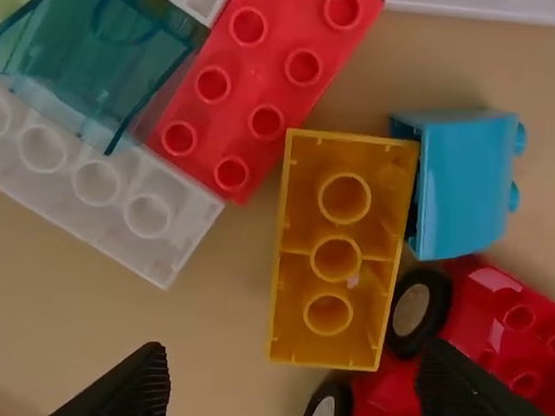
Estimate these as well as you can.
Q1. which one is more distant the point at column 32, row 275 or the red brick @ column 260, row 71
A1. the point at column 32, row 275

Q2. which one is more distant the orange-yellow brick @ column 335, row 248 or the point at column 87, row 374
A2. the point at column 87, row 374

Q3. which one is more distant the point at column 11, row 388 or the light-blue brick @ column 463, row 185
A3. the point at column 11, row 388

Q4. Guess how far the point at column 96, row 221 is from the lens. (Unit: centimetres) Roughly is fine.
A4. roughly 12 cm

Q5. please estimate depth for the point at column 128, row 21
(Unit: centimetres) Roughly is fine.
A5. roughly 9 cm

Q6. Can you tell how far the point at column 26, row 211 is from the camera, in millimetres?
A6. roughly 136 mm

